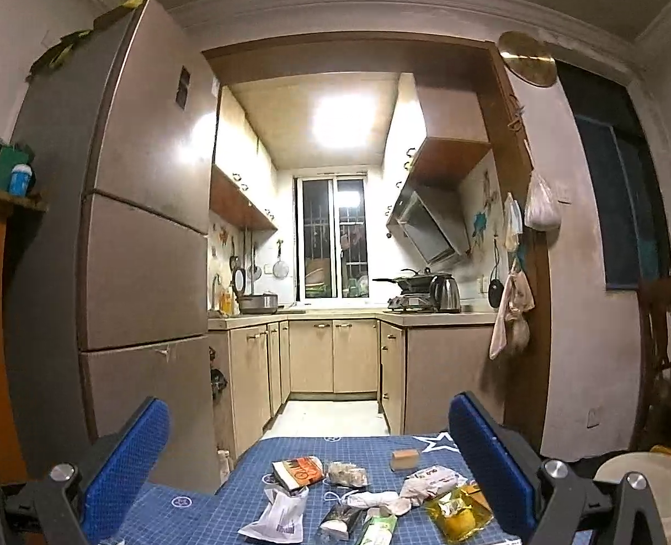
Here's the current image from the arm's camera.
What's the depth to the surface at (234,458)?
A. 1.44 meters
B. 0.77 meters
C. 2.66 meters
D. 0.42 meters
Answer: A.
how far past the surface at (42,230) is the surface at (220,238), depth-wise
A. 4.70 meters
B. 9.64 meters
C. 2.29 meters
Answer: C.
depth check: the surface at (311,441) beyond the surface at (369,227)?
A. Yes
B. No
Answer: B.
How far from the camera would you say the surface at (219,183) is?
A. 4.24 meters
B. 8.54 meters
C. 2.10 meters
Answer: C.
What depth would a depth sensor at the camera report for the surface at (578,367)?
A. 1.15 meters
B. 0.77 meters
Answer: A.
